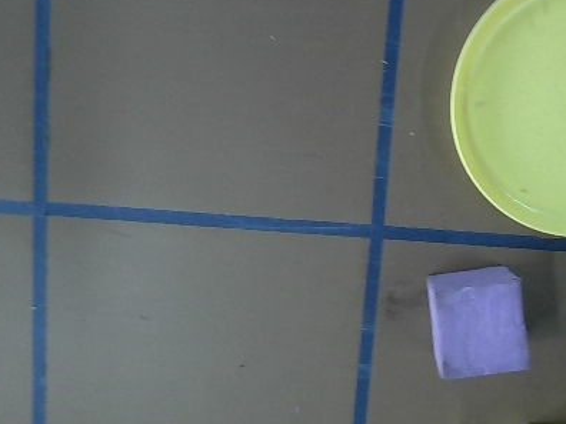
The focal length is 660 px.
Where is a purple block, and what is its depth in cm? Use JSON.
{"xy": [478, 303], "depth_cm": 43.2}
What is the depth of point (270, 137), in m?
0.467
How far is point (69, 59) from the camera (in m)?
0.457
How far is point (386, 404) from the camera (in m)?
0.503
